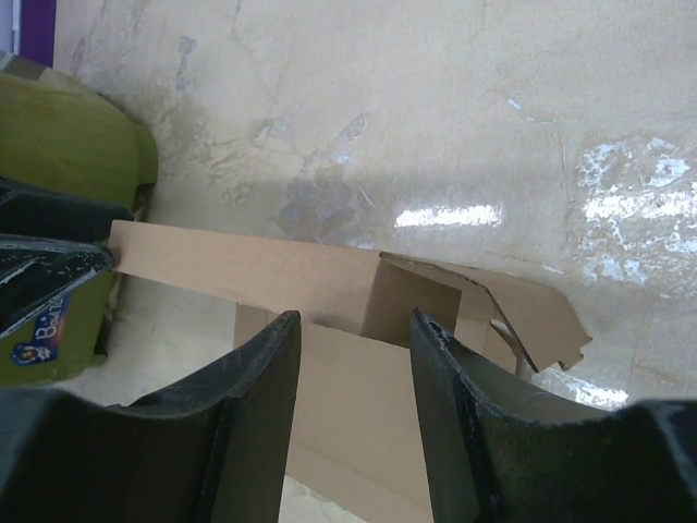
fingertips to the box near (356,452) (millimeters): 206
